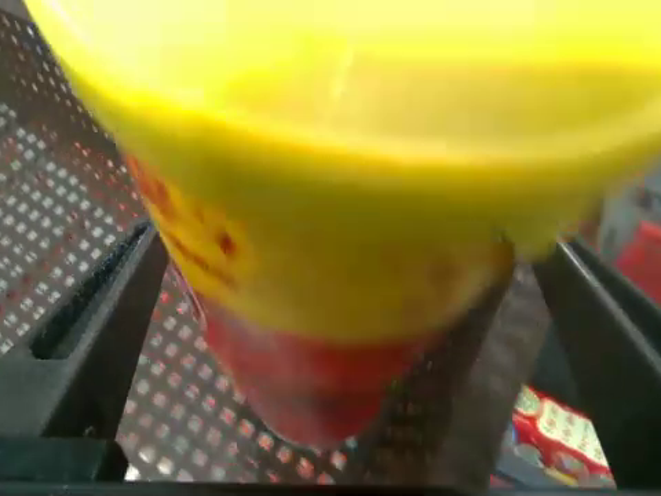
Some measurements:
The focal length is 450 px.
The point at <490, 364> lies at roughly 15.4 centimeters from the camera.
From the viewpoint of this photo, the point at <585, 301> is 9.8 centimeters away.
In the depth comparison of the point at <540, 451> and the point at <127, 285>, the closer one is the point at <127, 285>.
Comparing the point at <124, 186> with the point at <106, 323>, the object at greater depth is the point at <124, 186>.
